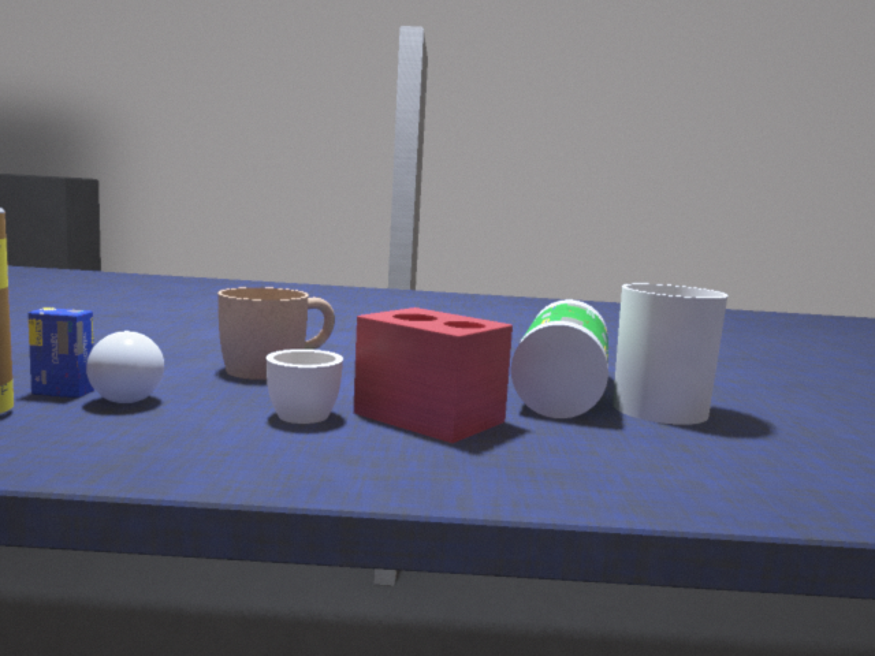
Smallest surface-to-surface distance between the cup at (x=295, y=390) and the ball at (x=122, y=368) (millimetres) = 76
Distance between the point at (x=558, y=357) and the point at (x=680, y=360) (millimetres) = 88
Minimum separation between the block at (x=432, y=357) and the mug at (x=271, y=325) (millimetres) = 98
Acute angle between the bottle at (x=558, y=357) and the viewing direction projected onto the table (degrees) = 13
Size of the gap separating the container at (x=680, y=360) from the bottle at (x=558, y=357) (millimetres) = 6
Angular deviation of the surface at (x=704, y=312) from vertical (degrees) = 2
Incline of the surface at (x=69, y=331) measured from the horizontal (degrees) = 90
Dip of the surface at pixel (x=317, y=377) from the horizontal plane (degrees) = 88
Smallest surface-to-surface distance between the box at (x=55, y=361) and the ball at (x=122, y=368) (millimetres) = 9
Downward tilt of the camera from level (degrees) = 10
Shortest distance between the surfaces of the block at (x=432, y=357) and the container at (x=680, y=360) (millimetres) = 100
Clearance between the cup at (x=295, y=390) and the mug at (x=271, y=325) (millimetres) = 70
